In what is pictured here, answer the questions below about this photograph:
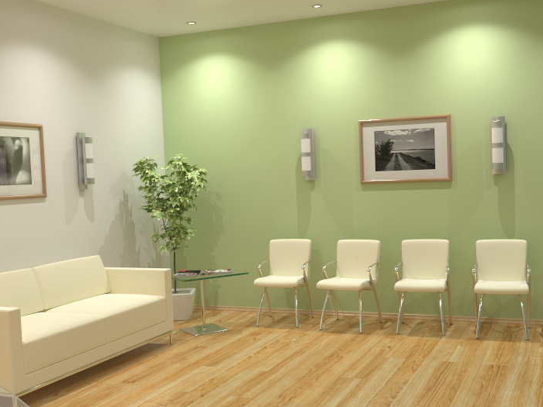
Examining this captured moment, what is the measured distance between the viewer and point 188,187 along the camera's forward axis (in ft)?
25.9

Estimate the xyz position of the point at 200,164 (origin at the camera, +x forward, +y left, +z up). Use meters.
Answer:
(8.38, 0.86, 0.47)

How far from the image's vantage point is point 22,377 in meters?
4.96

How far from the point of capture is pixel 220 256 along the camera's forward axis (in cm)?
834

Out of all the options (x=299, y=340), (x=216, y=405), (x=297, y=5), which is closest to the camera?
(x=216, y=405)

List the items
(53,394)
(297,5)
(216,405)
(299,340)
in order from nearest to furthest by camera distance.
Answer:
(216,405) < (53,394) < (299,340) < (297,5)

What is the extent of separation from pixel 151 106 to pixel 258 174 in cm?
156

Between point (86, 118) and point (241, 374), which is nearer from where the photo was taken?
point (241, 374)

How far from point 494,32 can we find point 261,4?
2373 mm

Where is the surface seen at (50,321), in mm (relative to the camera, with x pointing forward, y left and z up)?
(5515, 1756, -937)

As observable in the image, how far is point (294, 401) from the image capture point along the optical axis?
488cm

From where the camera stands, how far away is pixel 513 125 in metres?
6.87

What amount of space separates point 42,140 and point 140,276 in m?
1.59

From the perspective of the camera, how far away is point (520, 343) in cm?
616

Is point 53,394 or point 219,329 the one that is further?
point 219,329

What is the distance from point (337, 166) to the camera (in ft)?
25.1

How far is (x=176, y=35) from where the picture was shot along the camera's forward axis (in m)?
8.41

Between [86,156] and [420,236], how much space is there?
3.58 metres

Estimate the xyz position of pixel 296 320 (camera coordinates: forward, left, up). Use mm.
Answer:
(7226, -266, -1234)

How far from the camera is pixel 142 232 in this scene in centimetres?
813

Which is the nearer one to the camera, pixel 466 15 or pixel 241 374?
pixel 241 374

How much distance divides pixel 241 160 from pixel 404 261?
2.30 m

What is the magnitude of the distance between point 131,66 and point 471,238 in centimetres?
427
